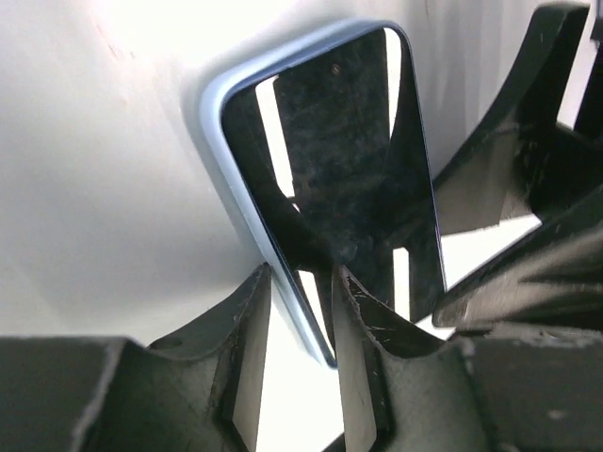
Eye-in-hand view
how far sideways is the pale blue phone case at (213, 131) from the tool tip
2.7 centimeters left.

